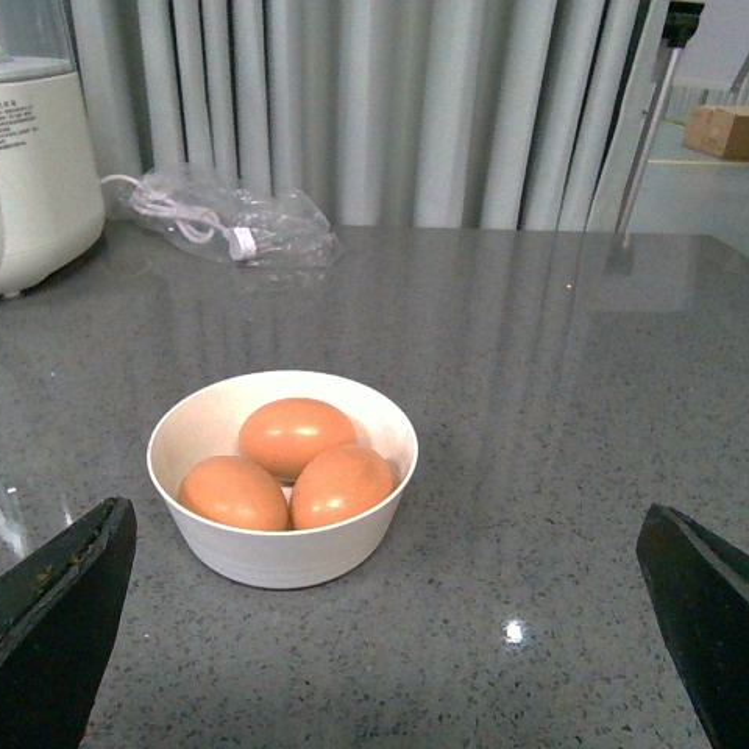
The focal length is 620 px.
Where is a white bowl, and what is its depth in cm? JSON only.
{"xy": [198, 428], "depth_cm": 30.1}
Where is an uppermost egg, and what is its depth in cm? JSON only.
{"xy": [289, 429], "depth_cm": 29.5}
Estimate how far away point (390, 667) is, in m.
0.232
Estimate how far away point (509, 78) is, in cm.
64.8
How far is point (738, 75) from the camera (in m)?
1.109
